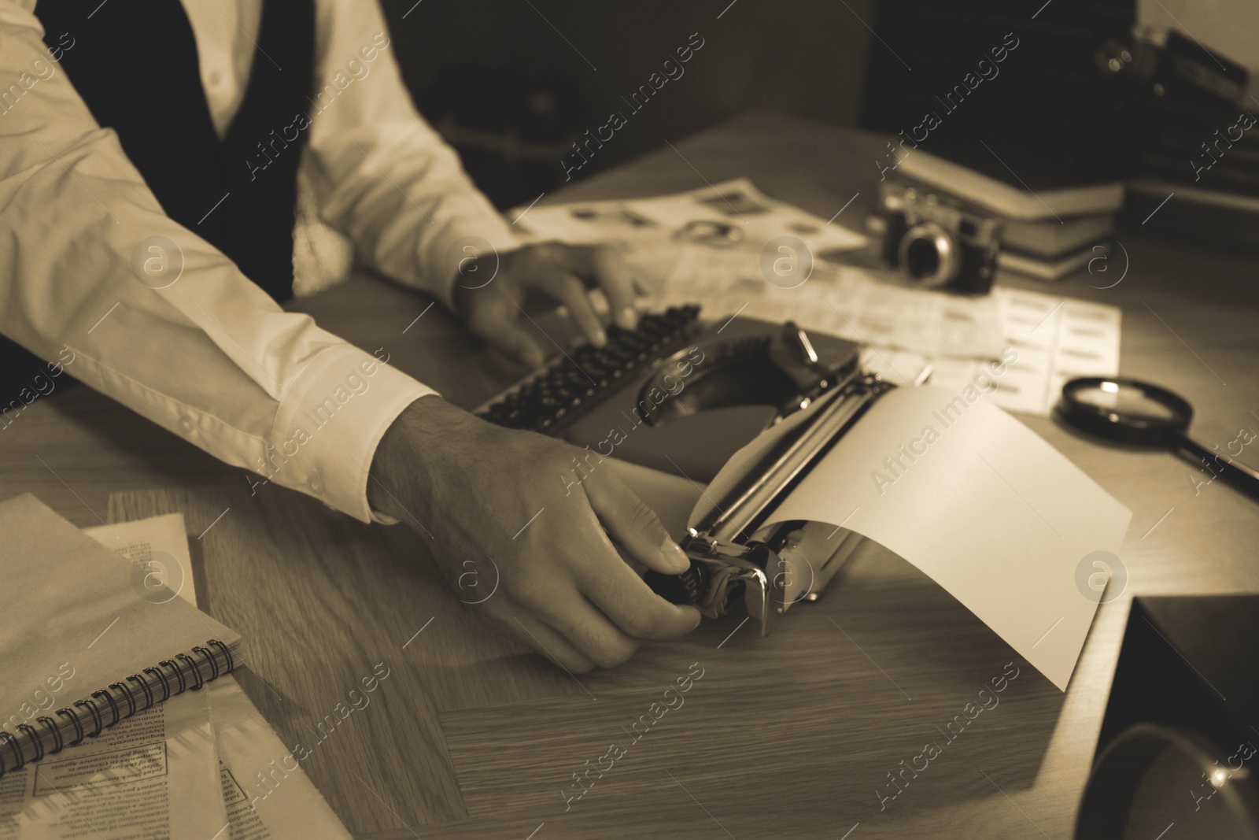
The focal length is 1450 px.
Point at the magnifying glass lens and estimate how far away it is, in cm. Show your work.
Pixel: (1124, 409)
Edges: (1061, 399), (1189, 421)
Size in the image = sqrt((1189 - 1061)^2 + (421 - 399)^2) = 130 px
True size ≈ 9.4 cm
Distance = focal length * true size / size in the image = 1450 * 9.4 / 130 = 104.8 cm
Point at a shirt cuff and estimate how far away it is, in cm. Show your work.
Pixel: (337, 427)
Edges: (308, 494), (378, 352)
Size in the image = sqrt((378 - 308)^2 + (494 - 352)^2) = 158 px
True size ≈ 9.6 cm
Distance = focal length * true size / size in the image = 1450 * 9.6 / 158 = 88.1 cm
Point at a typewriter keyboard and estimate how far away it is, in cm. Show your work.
Pixel: (589, 374)
Edges: (491, 422), (698, 314)
Size in the image = sqrt((698 - 491)^2 + (422 - 314)^2) = 233 px
True size ≈ 15.8 cm
Distance = focal length * true size / size in the image = 1450 * 15.8 / 233 = 98.3 cm
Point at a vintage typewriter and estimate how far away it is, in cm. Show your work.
Pixel: (703, 427)
Edges: (574, 348), (854, 544)
Size in the image = sqrt((854 - 574)^2 + (544 - 348)^2) = 342 px
True size ≈ 21.6 cm
Distance = focal length * true size / size in the image = 1450 * 21.6 / 342 = 91.6 cm
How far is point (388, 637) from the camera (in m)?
0.80
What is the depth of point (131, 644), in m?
0.76
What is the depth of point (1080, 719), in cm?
76.8
